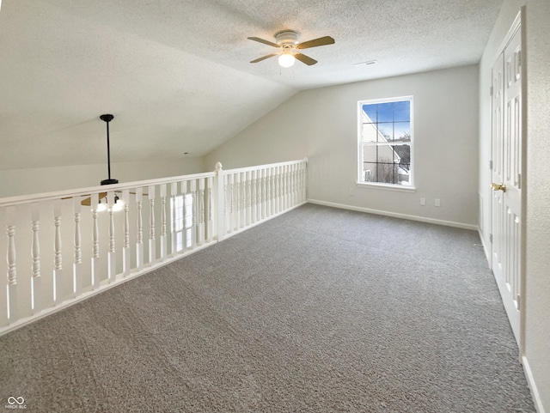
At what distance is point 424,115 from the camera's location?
4984 millimetres

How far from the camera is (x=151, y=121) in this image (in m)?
5.22

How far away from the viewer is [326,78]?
211 inches

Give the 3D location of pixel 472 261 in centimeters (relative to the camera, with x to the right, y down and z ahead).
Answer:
(216, 60, 340)

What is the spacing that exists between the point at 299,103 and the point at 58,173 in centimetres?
463

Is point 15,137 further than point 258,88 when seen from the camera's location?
No

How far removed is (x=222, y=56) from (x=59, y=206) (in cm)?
278

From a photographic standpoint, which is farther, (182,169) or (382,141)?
(182,169)

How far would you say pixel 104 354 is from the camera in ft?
6.37

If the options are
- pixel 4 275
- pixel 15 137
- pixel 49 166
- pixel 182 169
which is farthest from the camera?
pixel 182 169

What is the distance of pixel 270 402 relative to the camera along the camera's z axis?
1.58 m

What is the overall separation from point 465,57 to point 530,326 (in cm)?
381

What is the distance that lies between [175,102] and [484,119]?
172 inches

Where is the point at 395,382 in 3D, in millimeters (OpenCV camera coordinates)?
(659, 962, 1698)

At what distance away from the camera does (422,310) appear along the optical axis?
2.43 m

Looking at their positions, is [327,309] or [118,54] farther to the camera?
[118,54]

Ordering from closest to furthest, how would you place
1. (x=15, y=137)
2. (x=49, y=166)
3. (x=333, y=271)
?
(x=333, y=271), (x=15, y=137), (x=49, y=166)

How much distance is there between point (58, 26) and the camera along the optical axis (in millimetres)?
2887

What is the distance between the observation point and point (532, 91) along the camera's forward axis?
1.62m

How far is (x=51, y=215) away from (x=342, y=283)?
5141mm

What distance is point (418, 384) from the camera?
1.68 metres

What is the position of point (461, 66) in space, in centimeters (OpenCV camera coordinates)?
(274, -206, 458)

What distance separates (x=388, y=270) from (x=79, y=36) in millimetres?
3881
